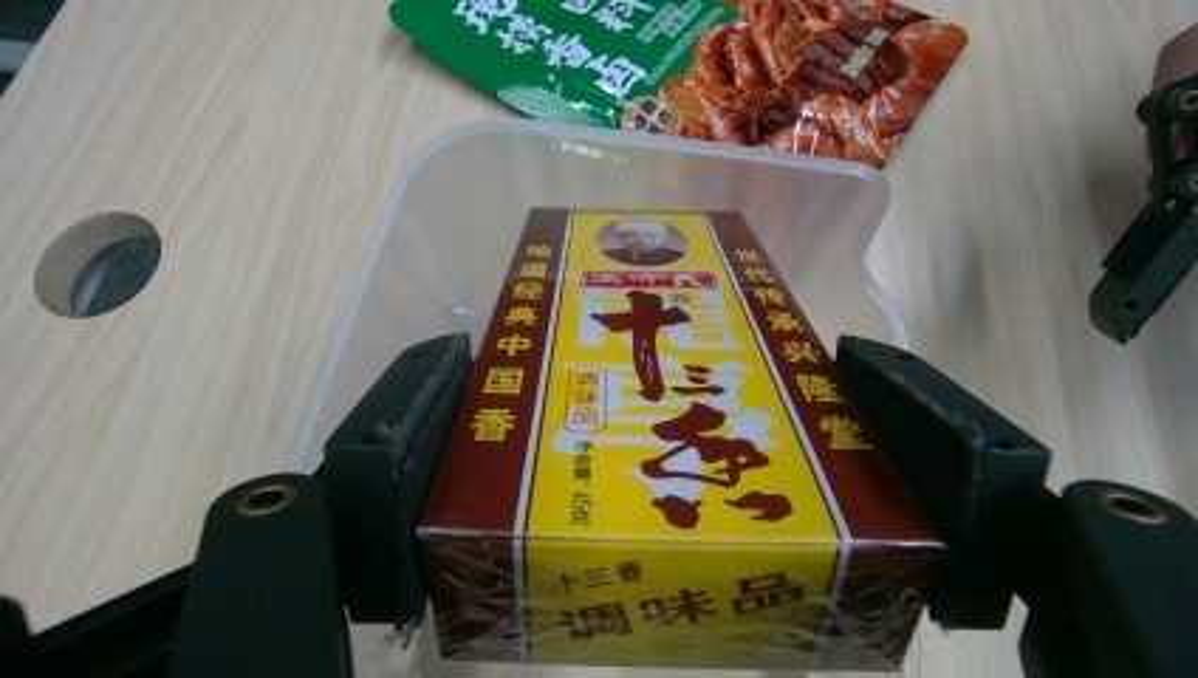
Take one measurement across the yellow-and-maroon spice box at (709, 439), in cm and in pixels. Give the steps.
Actual size ≈ 5.8 cm
Edges: (452, 434), (879, 443)
Size in the image = sqrt((879 - 452)^2 + (443 - 434)^2) = 427 px
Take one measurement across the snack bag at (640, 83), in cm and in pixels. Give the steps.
Actual size ≈ 21.4 cm
Edges: (473, 83), (939, 83)
Size in the image = 939 - 473 = 466 px
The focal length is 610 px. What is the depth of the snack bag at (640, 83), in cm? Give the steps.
Depth = focal length * actual size / size in the image = 610 * 21.4 / 466 = 28.0 cm
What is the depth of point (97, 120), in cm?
27.8
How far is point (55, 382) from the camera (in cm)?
22.8
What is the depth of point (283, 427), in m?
0.220
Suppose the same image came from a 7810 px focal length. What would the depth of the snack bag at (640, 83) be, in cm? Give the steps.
Depth = focal length * actual size / size in the image = 7810 * 21.4 / 466 = 358.7 cm
